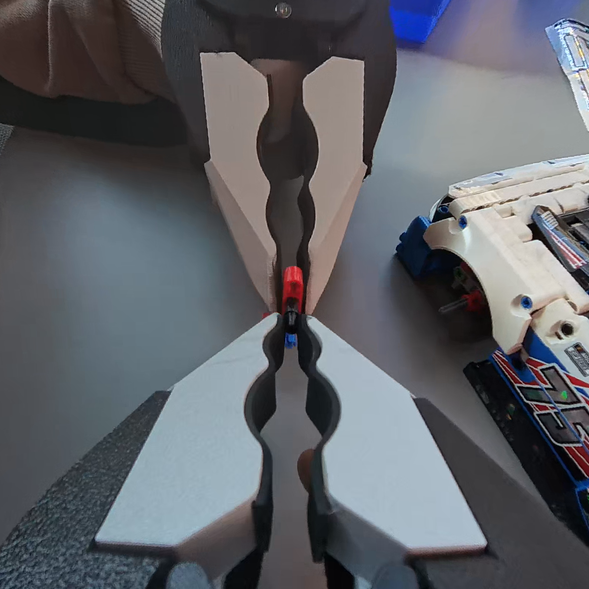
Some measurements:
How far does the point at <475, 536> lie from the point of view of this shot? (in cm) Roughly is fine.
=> I'd estimate 6 cm.
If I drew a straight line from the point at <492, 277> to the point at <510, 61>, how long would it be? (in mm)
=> roughly 300 mm
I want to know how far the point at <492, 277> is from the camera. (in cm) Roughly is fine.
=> I'd say 17 cm.
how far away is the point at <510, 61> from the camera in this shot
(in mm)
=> It's roughly 384 mm from the lens.
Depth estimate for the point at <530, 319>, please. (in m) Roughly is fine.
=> Maybe 0.16 m.
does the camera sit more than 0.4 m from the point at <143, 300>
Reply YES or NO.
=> NO
